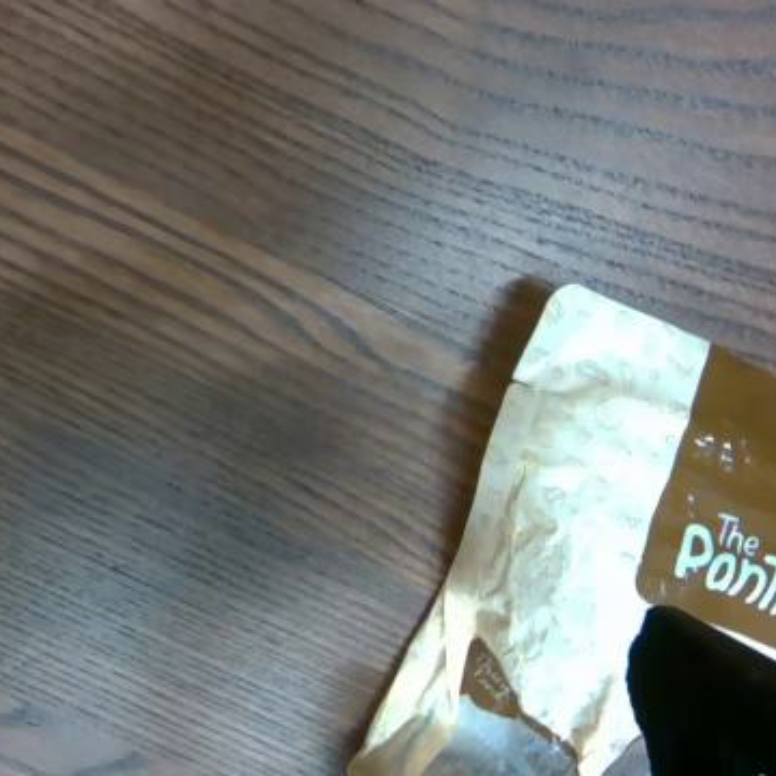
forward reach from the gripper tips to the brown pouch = 7.4cm
